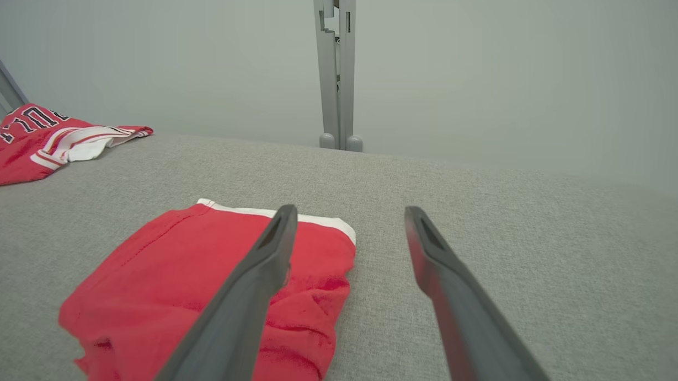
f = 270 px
Prompt: Straight-line distance, the garment at 170,268 to the spot at pixel 153,202? Measure in cm.
Response: 15.6 centimeters.

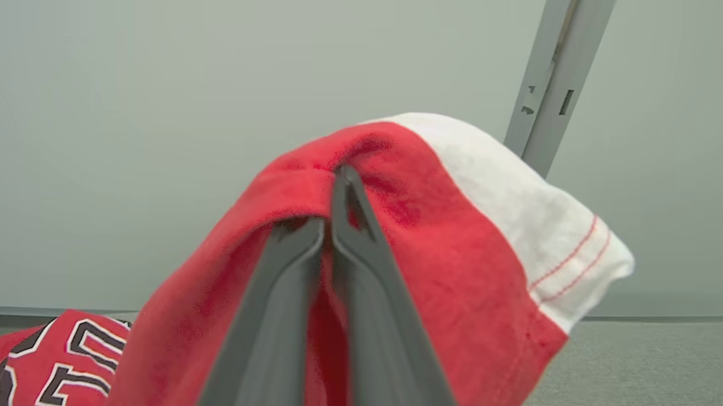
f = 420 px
Prompt: Straight-line distance, the spot at pixel 60,361 to the spot at pixel 220,31? Measure in cm.
Response: 35.7 centimeters.

